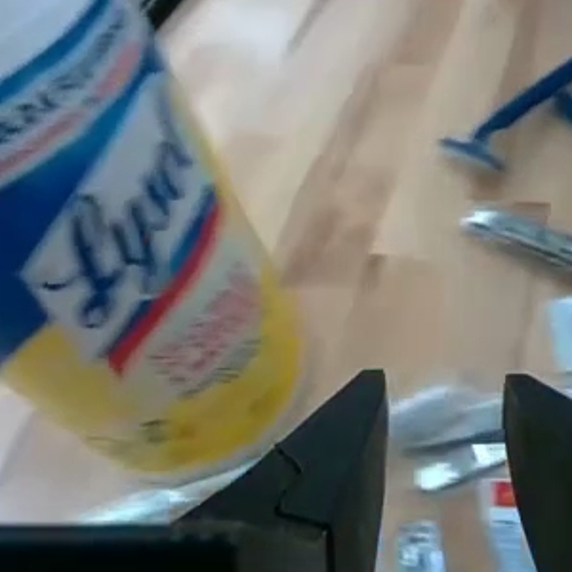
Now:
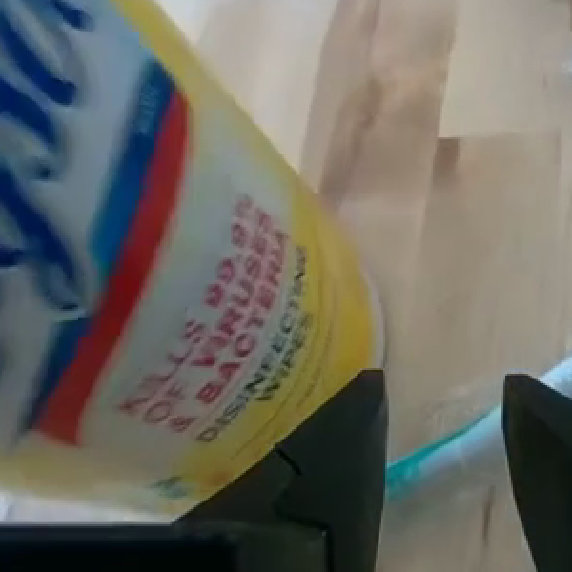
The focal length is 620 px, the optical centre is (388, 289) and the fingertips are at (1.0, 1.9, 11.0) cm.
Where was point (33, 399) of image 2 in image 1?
[114, 338]
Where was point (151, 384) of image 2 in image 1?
[169, 349]
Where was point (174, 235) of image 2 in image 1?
[202, 270]
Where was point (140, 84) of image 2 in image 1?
[203, 194]
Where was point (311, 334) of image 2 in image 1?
[262, 349]
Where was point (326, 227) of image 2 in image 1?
[283, 292]
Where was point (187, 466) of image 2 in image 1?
[170, 413]
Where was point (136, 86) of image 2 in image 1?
[201, 194]
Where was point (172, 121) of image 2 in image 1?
[213, 214]
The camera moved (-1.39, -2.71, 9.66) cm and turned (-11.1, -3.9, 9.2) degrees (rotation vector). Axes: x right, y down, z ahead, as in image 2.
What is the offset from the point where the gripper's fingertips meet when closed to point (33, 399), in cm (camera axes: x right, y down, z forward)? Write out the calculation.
Match in image 1: (114, 338)
Lens distortion: small
With the camera's turn undone = (114, 338) rotated by (11.1, 3.9, -9.2) degrees = (165, 257)
Parallax in y = 257 - 399 = -142 px
Pixels from centre = 257 - 289 = -32 px
Depth = (focal length × move down - pixels from centre × move ahead) / parallax = (620 × (-2.71) - (-32) × 9.66) / (-142) = (-1680.2 - (-309.12)) / (-142) = -1371.08 / (-142) = 9.7 cm
Right of the camera = (x - centre x) × depth / focal length = (33 - 388) × 9.7 / 620 = -5.6 cm
Down from the camera = (y - centre y) × depth / focal length = (399 - 289) × 9.7 / 620 = 1.7 cm
Offset = (right, down, depth) - fingertips = (-5.6, 1.7, 9.7) - (1.0, 1.9, 11.0) = (-6.6, -0.2, -1.3) cm
Would the fingertips close on that exact spot? no
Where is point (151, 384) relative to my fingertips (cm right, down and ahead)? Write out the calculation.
Match in image 1: (169, 349)
Lens distortion: small
With the camera's turn undone = (169, 349) rotated by (11.1, 3.9, -9.2) degrees = (219, 259)
Parallax in y = 259 - 384 = -125 px
Pixels from centre = 259 - 289 = -30 px
Depth = (focal length × move down - pixels from centre × move ahead) / parallax = (620 × (-2.71) - (-30) × 9.66) / (-125) = (-1680.2 - (-289.8)) / (-125) = -1390.4 / (-125) = 11.1 cm
Right of the camera = (x - centre x) × depth / focal length = (151 - 388) × 11.1 / 620 = -4.2 cm
Down from the camera = (y - centre y) × depth / focal length = (384 - 289) × 11.1 / 620 = 1.7 cm
Offset = (right, down, depth) - fingertips = (-4.2, 1.7, 11.1) - (1.0, 1.9, 11.0) = (-5.2, -0.2, 0.1) cm
Would the fingertips close on that exact spot? no
